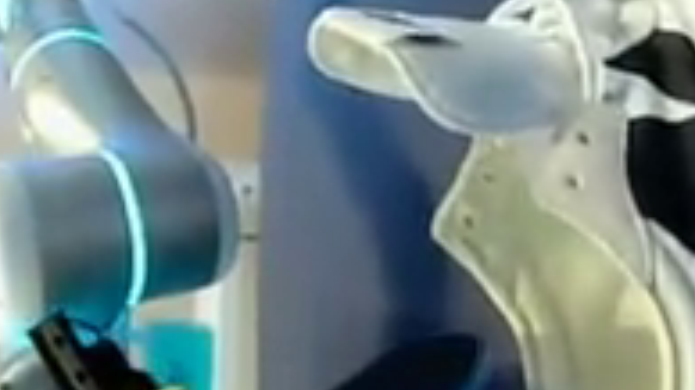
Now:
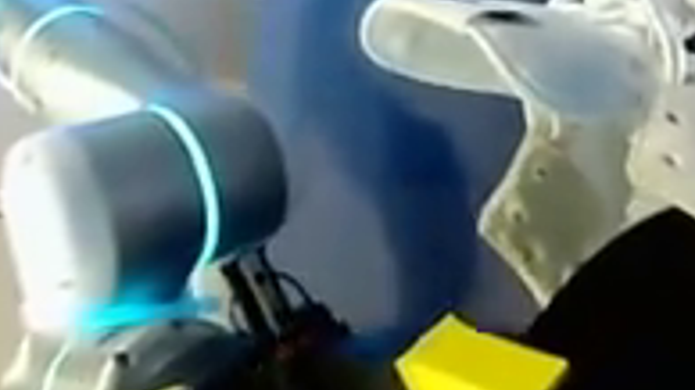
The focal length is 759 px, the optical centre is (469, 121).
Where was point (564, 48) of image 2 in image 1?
[476, 69]
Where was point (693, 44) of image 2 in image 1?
[617, 63]
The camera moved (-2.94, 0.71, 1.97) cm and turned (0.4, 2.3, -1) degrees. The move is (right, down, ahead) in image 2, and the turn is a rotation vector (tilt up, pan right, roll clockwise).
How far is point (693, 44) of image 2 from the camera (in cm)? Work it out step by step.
Same point in image 1: (617, 63)
Lens distortion: too large to triangulate
Estimated depth ≈ 23.4 cm
